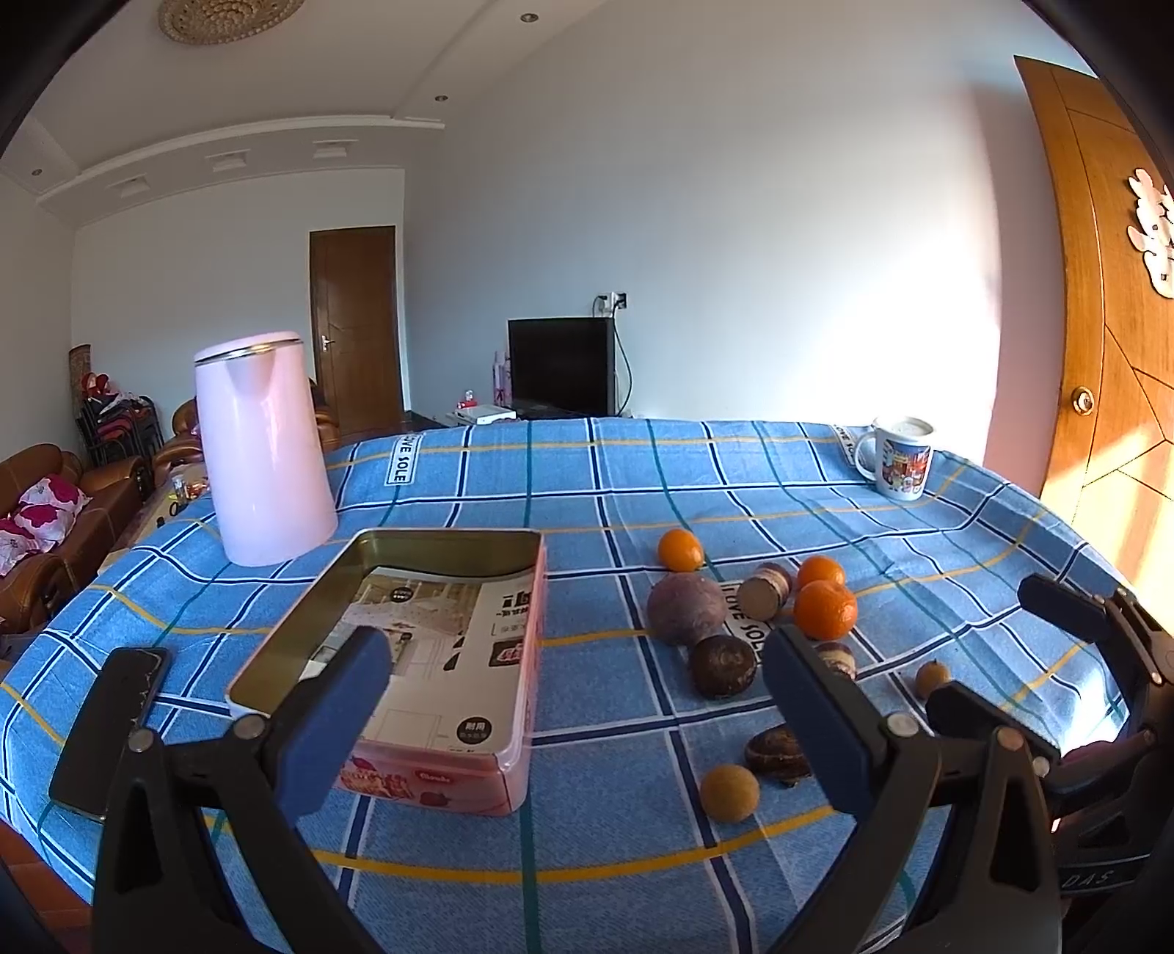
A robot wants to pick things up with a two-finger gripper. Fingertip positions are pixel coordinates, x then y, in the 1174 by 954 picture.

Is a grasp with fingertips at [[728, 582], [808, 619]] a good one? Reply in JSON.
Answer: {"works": false, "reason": "blocked"}

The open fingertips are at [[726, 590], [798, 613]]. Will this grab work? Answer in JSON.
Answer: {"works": false, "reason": "blocked"}

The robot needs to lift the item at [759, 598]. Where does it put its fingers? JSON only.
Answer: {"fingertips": [[741, 622], [796, 585]]}

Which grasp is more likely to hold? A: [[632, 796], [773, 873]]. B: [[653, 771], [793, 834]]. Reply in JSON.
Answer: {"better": "B", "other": "misses"}

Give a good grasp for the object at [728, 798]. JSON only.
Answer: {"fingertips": [[664, 768], [788, 829]]}

